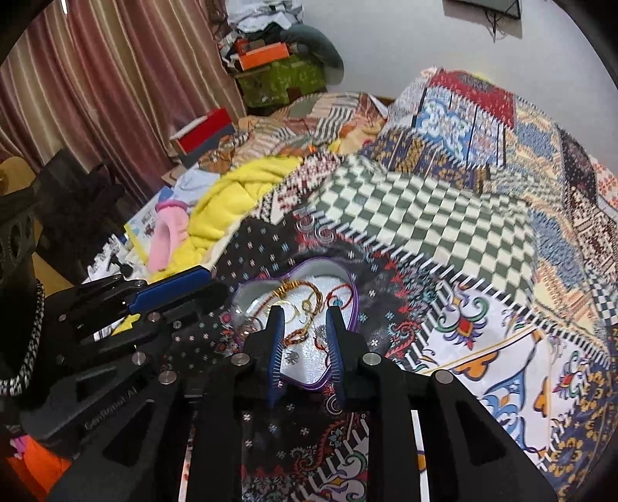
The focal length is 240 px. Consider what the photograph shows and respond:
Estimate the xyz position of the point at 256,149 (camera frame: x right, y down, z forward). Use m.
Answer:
(-0.139, -0.329, 0.682)

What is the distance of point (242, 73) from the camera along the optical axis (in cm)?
114.4

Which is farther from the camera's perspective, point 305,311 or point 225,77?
point 225,77

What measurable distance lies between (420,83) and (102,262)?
1.08 m

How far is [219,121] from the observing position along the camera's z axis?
0.92m

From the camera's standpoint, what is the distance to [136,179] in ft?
4.09

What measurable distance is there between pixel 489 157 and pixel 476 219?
29.8 cm

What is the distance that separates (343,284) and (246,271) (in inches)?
4.77

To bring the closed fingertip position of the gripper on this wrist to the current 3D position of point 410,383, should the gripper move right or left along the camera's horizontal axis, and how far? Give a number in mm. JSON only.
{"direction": "right", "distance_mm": 37}

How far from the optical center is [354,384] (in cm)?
7.0

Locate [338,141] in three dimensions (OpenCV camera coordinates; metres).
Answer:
(0.089, -0.272, 0.517)

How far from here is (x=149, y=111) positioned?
3.567ft

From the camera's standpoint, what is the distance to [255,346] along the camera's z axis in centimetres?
9.1

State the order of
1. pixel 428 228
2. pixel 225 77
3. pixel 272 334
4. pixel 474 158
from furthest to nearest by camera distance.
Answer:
pixel 225 77 > pixel 474 158 > pixel 428 228 > pixel 272 334

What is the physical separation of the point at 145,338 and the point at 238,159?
685 millimetres

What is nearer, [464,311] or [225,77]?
[464,311]

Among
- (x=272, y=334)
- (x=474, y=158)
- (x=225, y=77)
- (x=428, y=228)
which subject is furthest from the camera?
(x=225, y=77)

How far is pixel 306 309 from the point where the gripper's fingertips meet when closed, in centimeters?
5.0

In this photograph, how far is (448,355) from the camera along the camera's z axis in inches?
5.93

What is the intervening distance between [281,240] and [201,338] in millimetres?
141

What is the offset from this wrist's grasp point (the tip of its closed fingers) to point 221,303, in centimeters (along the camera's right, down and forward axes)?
(-4.8, -0.9, 0.3)

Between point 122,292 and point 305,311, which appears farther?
point 305,311

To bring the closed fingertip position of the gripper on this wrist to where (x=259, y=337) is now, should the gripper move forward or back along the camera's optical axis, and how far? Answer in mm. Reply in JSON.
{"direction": "back", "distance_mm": 33}

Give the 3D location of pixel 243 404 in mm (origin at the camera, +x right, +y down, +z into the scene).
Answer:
(-18, 48, 65)

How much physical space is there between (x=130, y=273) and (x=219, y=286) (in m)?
0.41

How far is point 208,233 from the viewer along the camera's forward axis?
0.38 metres

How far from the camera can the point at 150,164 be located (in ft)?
4.10
